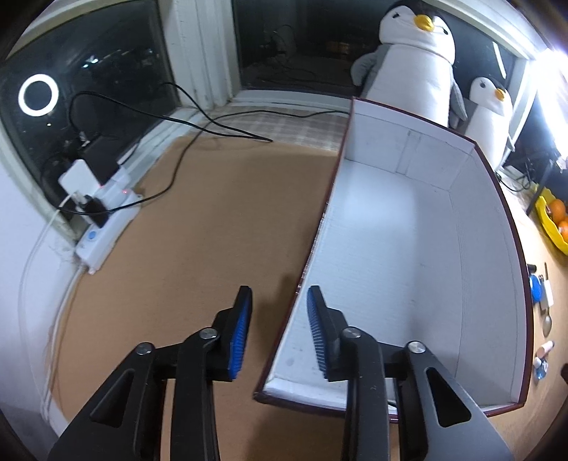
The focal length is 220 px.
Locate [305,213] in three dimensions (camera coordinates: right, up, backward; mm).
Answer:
(29, 26, -250)

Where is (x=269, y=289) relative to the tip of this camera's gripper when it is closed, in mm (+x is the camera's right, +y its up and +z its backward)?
(-9, -16, -71)

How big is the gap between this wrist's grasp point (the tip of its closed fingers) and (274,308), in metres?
0.068

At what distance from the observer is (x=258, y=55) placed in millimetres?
372

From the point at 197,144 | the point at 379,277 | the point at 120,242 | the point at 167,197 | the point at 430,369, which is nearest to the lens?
the point at 430,369

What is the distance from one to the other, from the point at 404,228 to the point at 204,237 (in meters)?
0.235

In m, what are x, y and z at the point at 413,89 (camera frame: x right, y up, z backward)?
(0.201, 0.221, -0.227)

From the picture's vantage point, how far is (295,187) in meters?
0.273

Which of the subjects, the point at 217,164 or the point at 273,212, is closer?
the point at 273,212

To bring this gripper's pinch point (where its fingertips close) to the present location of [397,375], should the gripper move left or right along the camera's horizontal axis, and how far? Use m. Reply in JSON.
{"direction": "right", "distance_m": 0.046}

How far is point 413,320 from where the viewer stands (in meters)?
0.173

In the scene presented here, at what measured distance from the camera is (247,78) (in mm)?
429

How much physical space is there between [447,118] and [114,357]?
581 millimetres

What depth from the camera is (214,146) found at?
0.339m

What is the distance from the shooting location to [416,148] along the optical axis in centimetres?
24.0

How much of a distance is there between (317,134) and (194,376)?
38.2 centimetres

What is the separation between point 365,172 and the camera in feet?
0.941

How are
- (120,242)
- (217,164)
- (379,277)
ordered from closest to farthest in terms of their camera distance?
(379,277)
(120,242)
(217,164)

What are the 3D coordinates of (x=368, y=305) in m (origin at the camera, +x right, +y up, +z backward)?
(0.083, -0.065, -0.186)

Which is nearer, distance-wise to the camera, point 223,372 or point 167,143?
point 223,372

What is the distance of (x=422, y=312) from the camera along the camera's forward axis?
0.576 ft

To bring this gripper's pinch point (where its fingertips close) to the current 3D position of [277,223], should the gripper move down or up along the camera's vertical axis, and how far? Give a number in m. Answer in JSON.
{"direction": "up", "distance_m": 0.049}

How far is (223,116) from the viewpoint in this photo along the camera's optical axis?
0.402 metres

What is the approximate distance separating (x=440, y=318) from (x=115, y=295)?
36.2 cm

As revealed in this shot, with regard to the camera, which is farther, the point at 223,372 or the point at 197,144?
the point at 197,144

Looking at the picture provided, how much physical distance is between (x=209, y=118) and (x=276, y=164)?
0.237 meters

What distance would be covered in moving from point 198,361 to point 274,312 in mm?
132
